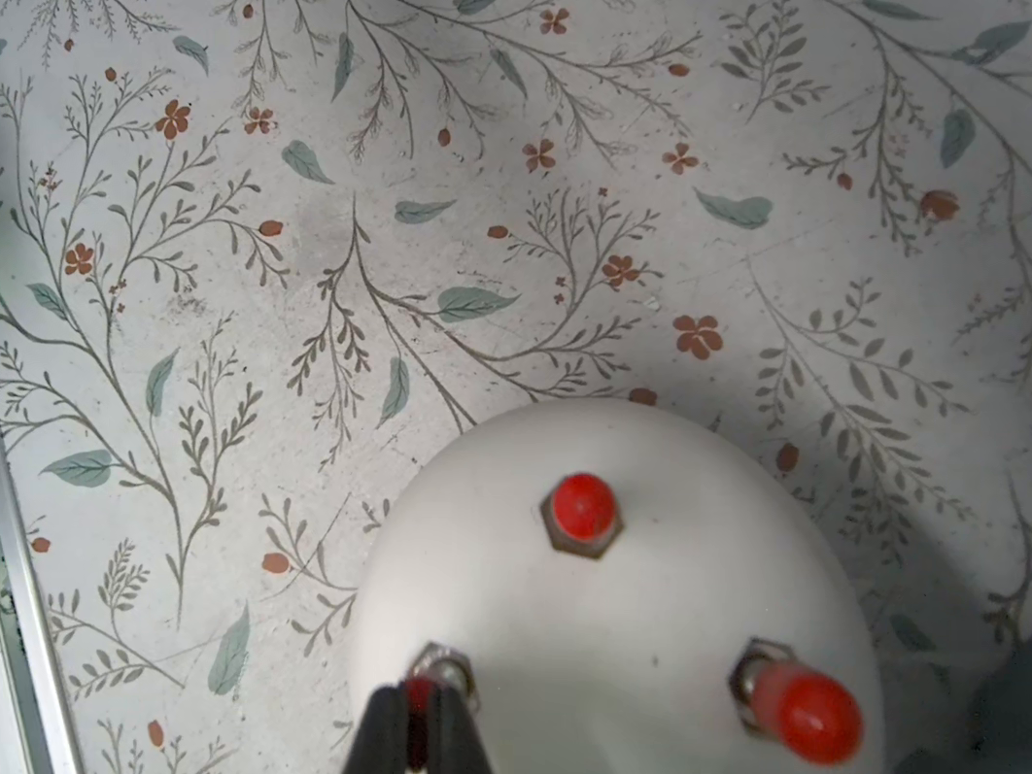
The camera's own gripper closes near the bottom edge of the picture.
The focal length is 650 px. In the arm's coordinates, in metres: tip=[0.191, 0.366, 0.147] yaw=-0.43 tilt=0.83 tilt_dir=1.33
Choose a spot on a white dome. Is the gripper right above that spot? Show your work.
White dome: at (629, 620)
Going straight down, the gripper lands at: (510, 657)
Offset right in the picture ~ 0.031 m
Offset up in the picture ~ 0.014 m
Picture right, in the arm's axes = (cos(yaw), sin(yaw)) = (cos(-0.43), sin(-0.43)) = (0.909, -0.417)
Picture up, in the arm's axes = (-sin(yaw), cos(yaw)) = (0.417, 0.909)
Move = offset right * picture right + offset up * picture up = 0.031 * (0.909, -0.417) + 0.014 * (0.417, 0.909) = (0.034, 0.000) m
Goal = tip + move = (0.191, 0.366) + (0.034, 0.000) = (0.225, 0.366) m
Distance to move = sqrt(0.034**2 + 0.000**2) = 0.034 m
Lined up (within 0.02 m)? 0.034 >= 0.02, so no
